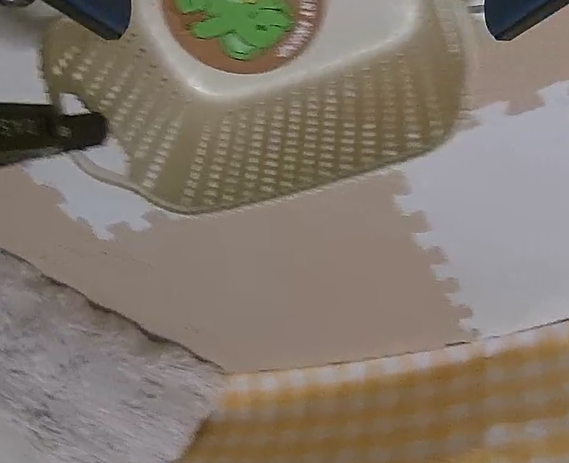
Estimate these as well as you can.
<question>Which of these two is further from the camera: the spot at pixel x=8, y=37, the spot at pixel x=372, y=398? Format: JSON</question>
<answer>{"estimate": "spot at pixel x=372, y=398"}</answer>
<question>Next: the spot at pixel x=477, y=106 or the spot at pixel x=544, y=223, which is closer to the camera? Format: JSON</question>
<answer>{"estimate": "spot at pixel x=477, y=106"}</answer>
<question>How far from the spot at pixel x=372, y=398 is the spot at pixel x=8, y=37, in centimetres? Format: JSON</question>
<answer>{"estimate_cm": 50.3}</answer>
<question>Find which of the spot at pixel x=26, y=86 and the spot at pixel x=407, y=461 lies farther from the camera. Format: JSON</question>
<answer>{"estimate": "spot at pixel x=407, y=461"}</answer>
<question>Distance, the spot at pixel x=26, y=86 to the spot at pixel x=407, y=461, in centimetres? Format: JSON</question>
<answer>{"estimate_cm": 47.8}</answer>
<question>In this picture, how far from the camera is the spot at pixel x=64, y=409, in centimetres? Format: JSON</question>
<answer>{"estimate_cm": 52.0}</answer>
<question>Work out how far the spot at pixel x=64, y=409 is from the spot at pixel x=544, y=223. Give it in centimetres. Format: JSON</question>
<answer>{"estimate_cm": 50.4}</answer>
